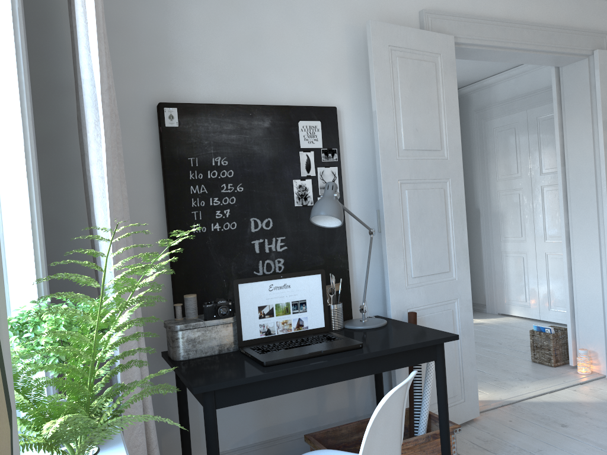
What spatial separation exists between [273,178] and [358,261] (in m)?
0.70

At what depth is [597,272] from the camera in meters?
3.84

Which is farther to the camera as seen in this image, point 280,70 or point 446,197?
point 446,197

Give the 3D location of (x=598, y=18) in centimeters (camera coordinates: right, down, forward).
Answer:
(215, -159, 382)

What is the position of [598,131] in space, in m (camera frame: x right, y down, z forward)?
(2.10, -0.75, 3.73)

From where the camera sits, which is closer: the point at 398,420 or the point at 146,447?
the point at 398,420

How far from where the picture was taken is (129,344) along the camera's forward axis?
5.53ft

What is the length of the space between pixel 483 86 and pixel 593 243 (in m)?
3.03

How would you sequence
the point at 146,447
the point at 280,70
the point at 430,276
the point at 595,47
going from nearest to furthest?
the point at 146,447 → the point at 280,70 → the point at 430,276 → the point at 595,47

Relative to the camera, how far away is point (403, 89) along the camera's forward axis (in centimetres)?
293

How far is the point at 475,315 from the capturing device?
641 centimetres

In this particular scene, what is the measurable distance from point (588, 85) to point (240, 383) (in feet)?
11.1

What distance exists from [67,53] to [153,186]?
0.69 m

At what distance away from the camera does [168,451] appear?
253 cm

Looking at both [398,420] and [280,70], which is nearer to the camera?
[398,420]

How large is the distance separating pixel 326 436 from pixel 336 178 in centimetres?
132

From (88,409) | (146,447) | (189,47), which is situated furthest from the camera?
(189,47)

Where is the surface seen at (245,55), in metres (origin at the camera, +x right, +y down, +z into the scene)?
(-0.30, -0.93, 2.70)

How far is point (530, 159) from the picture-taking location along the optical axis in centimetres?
573

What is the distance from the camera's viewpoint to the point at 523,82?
580 cm

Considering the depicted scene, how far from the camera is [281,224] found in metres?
2.72

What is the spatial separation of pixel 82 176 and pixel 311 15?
58.2 inches

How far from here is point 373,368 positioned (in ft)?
7.09
